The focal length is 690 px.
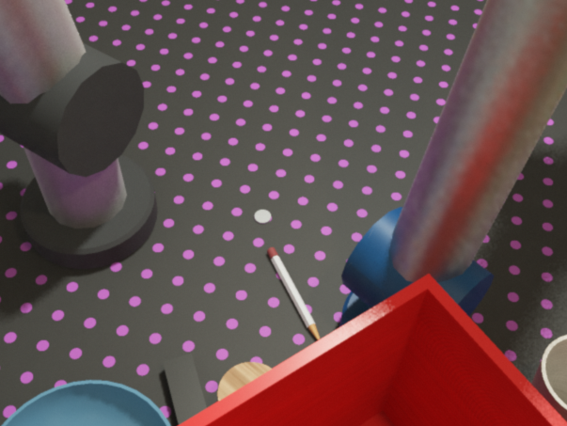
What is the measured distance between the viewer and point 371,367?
1.720 ft

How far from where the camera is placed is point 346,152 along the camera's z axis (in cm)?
84.3

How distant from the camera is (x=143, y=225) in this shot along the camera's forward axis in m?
0.732

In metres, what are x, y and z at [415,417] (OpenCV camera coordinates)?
(0.112, 0.173, 0.586)

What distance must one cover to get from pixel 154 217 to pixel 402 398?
1.096 feet

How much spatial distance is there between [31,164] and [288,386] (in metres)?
0.366

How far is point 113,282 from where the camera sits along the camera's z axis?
72.3 cm

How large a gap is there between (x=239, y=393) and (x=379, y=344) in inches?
4.81

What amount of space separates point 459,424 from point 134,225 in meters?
0.383

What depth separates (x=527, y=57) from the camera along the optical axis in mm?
414

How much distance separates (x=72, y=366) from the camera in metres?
0.665

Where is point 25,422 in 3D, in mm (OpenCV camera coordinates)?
(-223, 181, 596)

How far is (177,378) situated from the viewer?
0.642m

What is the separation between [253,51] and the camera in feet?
3.131

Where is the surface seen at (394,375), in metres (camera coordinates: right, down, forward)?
(0.093, 0.137, 0.580)

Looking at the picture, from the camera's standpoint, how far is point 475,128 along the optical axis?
1.498ft

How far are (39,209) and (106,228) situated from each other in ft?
0.255

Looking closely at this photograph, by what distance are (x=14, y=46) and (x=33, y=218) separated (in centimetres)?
25.3
